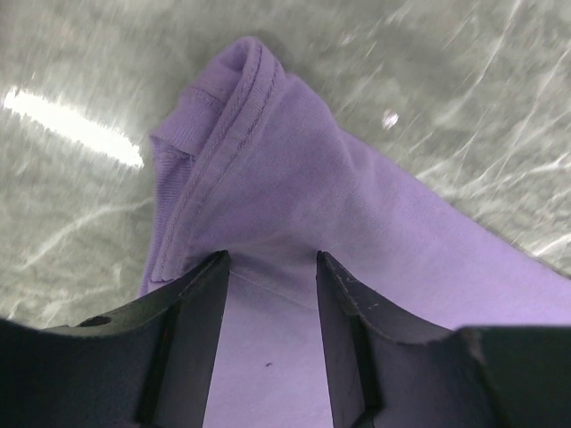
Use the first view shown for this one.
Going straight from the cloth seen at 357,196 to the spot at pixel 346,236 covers 2.0cm.
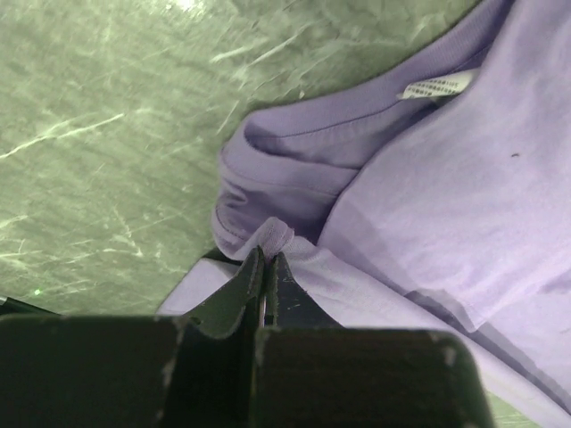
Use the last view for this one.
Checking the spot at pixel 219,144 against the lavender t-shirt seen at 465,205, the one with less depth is the spot at pixel 219,144.
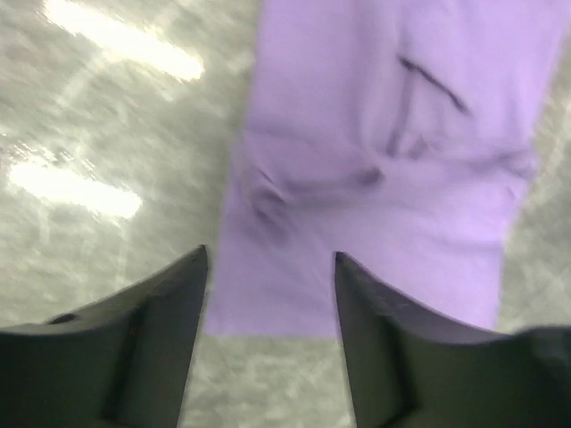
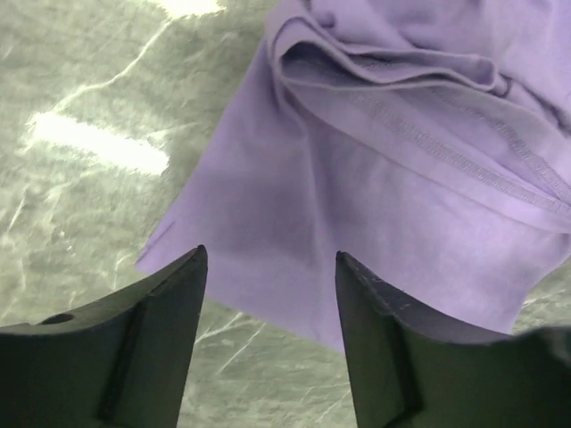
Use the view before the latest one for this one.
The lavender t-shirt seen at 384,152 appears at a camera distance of 25.7cm.
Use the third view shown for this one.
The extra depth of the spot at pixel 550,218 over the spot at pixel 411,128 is 6.6cm.
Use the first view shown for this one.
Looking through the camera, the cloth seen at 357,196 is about 14.7cm away.
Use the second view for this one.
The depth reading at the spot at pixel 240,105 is 15.3cm.
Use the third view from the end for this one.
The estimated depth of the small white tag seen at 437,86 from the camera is 13.2cm.
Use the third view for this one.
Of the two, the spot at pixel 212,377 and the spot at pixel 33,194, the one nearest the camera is the spot at pixel 33,194.
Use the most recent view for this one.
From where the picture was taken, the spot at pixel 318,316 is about 22.2cm away.
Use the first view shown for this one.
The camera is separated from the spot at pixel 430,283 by 18.6cm.
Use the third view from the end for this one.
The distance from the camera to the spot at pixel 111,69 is 14.0cm.
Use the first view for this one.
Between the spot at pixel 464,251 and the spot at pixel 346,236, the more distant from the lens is the spot at pixel 464,251.
